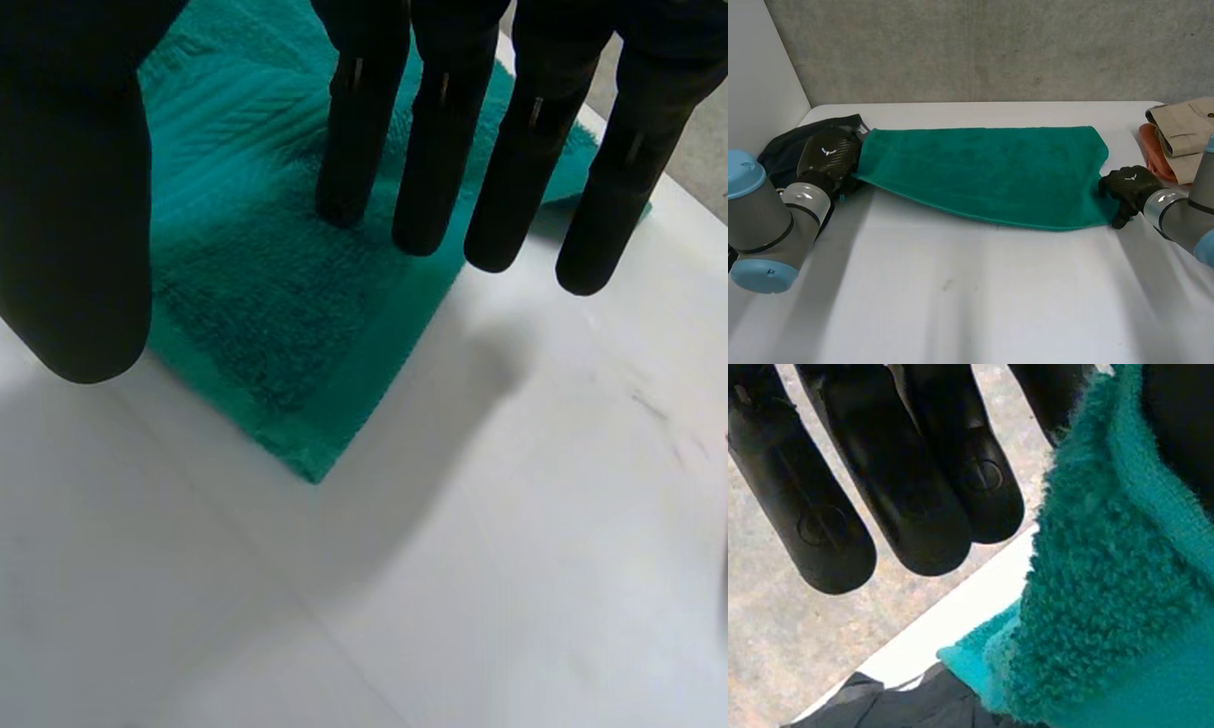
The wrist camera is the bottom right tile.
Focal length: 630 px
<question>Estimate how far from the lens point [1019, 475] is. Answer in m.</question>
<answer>0.641</answer>
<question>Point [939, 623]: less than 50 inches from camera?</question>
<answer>yes</answer>
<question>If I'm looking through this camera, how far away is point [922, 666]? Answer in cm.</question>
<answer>51.1</answer>
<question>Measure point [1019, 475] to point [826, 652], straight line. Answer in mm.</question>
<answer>262</answer>
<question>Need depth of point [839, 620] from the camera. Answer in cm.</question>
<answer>62.1</answer>
